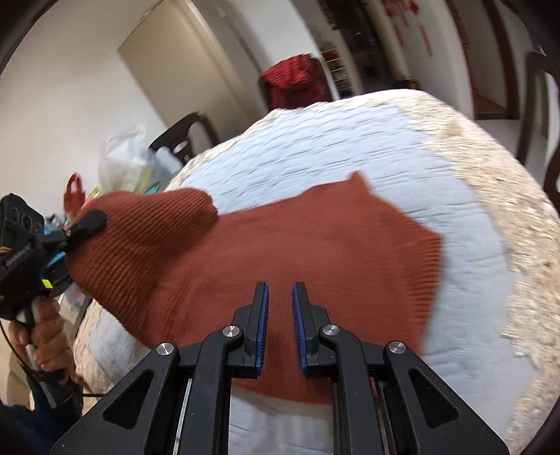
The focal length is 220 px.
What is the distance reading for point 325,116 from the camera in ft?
1.40

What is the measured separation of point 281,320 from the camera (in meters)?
0.12

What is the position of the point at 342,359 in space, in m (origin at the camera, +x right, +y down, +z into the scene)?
(0.021, 0.042, 0.060)

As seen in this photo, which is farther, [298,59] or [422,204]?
[298,59]

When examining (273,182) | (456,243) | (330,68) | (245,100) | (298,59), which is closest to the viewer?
(456,243)

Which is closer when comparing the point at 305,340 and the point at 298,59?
the point at 305,340

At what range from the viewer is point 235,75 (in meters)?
0.90

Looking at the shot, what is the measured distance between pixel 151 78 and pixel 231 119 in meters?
0.65

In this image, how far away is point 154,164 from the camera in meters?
0.84

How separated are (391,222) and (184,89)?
1357 millimetres

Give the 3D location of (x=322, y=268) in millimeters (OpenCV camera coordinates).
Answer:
(29, 23, 140)

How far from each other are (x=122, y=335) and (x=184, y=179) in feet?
1.57

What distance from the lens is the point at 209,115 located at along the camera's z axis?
110.3cm

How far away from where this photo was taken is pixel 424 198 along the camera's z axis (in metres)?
0.17

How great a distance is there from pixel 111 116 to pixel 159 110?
0.36 m

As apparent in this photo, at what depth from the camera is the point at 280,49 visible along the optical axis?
1355mm

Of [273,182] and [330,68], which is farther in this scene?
[330,68]

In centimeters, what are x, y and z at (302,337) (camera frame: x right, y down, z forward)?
(0.9, 3.8, 7.3)

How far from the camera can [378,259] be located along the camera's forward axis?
12.5cm

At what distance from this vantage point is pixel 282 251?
0.16 metres

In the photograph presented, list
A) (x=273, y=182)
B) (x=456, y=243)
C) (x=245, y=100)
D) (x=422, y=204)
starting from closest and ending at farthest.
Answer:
(x=456, y=243)
(x=422, y=204)
(x=273, y=182)
(x=245, y=100)

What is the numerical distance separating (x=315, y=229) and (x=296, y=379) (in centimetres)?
11.1

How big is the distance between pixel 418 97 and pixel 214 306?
528mm
